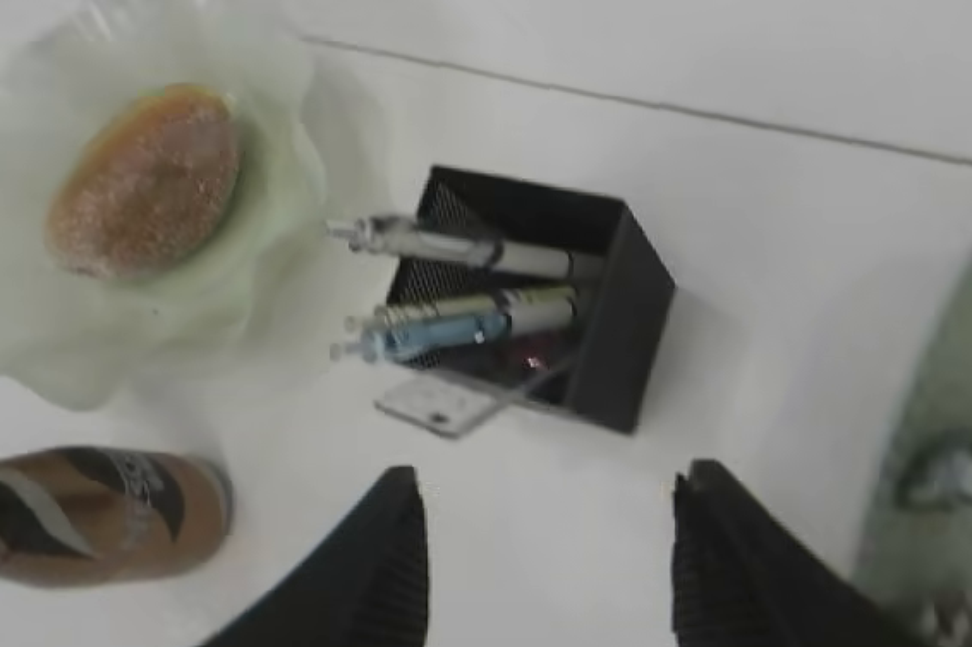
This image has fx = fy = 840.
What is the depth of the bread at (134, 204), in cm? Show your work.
Real size ≈ 11.0 cm
Edges: (69, 270), (229, 110)
Size in pixels = √((229 − 69)² + (270 − 110)²) = 226 px
Depth = focal length × real size ÷ size in pixels = 840 × 11.0 ÷ 226 = 40.9 cm
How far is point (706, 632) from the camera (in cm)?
10.1
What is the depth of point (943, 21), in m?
0.360
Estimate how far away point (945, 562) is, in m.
0.311
